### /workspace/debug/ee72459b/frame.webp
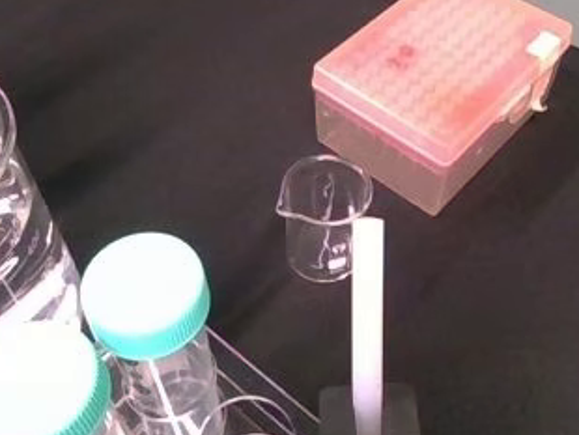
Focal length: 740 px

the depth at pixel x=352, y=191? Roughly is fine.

Approx. 32 cm

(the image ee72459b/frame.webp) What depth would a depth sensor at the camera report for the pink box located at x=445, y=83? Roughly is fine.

Approx. 35 cm

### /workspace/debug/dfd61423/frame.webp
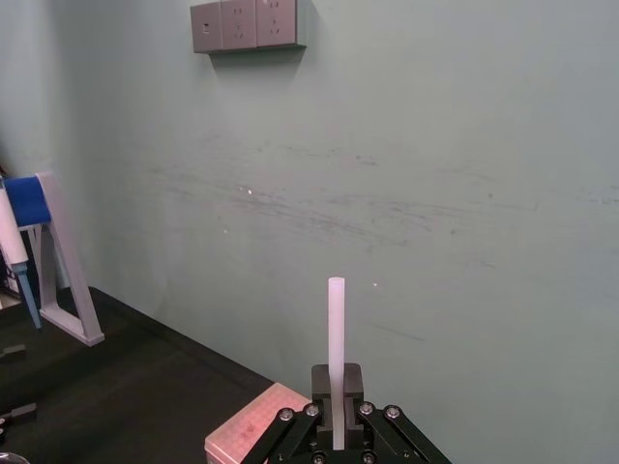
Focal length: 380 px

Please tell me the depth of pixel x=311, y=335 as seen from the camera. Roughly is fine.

Approx. 87 cm

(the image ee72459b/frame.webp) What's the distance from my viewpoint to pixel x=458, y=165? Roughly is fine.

Approx. 34 cm

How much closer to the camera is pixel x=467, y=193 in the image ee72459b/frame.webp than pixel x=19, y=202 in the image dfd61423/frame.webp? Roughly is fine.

17 cm

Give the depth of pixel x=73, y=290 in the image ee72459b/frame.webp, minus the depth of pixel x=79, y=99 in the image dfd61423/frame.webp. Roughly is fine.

-82 cm

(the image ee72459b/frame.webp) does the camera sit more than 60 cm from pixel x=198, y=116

No

